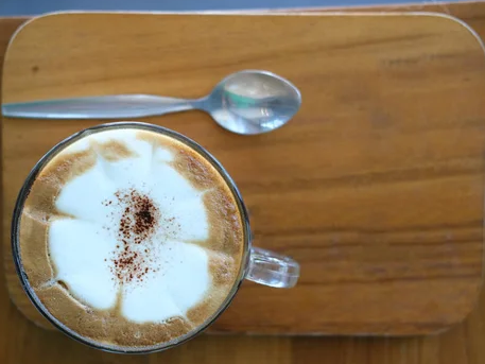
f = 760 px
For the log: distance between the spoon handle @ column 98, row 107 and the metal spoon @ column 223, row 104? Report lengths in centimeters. 5.6 cm
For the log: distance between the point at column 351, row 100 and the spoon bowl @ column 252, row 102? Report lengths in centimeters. 4.5 cm
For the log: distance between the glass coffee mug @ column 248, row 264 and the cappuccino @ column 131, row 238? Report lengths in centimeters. 5.0 cm
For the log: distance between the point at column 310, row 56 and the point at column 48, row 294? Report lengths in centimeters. 15.3 cm
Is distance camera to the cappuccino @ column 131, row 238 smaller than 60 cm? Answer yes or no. yes
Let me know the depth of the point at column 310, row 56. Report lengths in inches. 13.4 in
